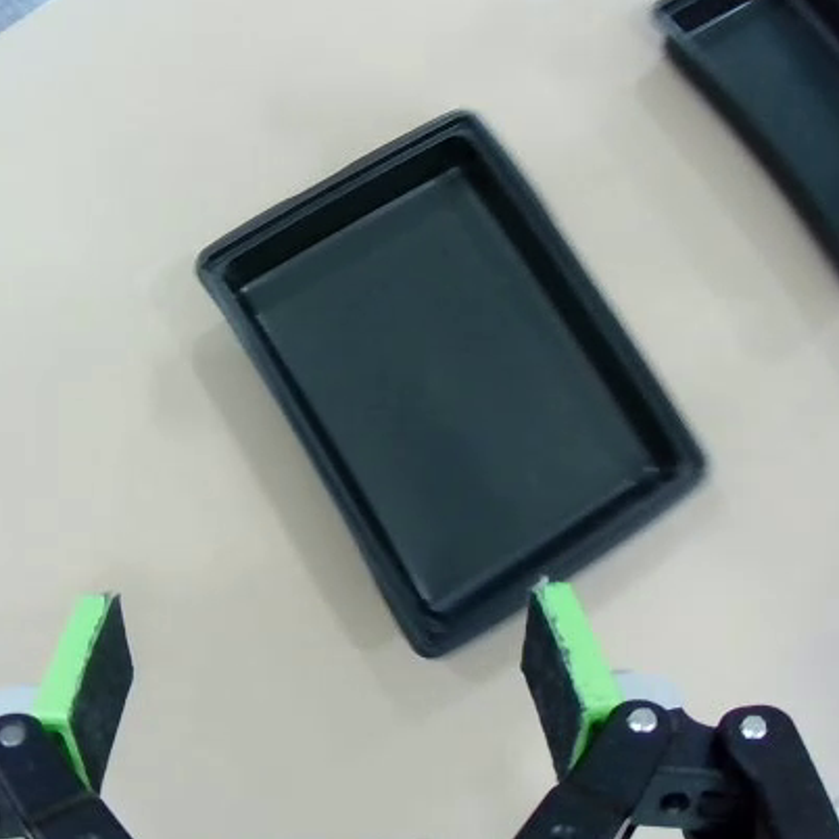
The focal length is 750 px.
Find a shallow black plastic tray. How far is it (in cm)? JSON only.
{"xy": [489, 433], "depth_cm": 31.3}
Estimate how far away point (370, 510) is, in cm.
30.5
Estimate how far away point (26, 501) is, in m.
0.32
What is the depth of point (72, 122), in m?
0.36
